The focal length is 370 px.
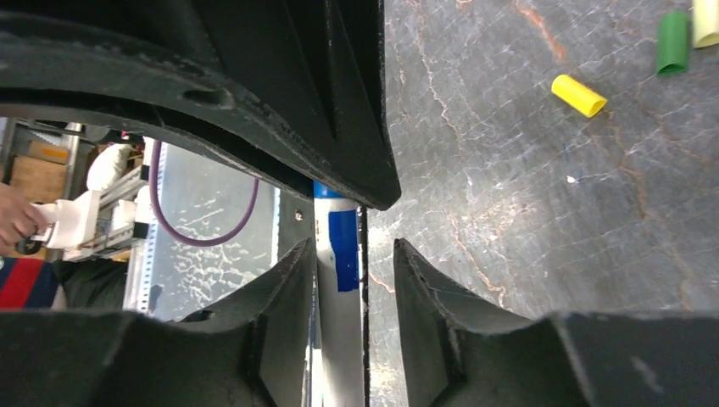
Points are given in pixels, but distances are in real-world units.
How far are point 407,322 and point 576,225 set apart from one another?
0.159m

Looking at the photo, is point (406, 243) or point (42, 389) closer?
point (42, 389)

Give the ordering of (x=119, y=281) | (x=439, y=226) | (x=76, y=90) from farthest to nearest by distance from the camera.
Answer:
(x=119, y=281)
(x=439, y=226)
(x=76, y=90)

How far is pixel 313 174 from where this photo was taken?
4.11 inches

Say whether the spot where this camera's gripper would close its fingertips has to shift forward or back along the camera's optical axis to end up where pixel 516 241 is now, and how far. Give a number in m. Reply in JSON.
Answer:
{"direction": "forward", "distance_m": 0.084}

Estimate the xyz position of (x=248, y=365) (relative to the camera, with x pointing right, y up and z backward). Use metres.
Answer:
(-0.017, -0.025, -0.058)

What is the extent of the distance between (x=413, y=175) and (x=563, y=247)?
0.122 metres

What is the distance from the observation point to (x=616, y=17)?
21.8 centimetres

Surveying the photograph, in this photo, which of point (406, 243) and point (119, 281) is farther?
point (119, 281)

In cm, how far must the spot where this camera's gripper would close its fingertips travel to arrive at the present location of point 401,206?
15.5

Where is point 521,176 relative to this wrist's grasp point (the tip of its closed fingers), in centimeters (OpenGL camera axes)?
(10.8, 3.5, -8.9)

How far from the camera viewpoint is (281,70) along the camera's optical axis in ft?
0.279

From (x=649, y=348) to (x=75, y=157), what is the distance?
378.2 centimetres

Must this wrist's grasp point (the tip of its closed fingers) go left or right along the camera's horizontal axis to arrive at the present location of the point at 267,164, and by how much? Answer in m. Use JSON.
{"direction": "left", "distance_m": 0.027}

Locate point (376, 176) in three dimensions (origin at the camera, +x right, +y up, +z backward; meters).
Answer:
(0.006, 0.009, -0.121)

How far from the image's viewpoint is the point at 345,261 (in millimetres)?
123

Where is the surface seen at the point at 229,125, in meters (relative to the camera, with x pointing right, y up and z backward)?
(-0.029, 0.018, -0.082)

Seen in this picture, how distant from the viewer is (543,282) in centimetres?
21.9

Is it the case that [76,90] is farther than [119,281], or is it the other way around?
[119,281]

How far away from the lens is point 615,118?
0.209m

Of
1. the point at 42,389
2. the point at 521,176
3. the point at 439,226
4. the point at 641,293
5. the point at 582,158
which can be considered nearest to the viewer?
the point at 42,389

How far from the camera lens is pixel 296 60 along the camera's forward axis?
0.091 meters

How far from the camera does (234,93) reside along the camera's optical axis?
6.9 centimetres

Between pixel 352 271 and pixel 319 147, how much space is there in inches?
1.87

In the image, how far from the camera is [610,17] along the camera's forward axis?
0.720ft

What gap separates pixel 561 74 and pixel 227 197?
401mm

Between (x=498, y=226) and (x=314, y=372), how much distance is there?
20.8 cm
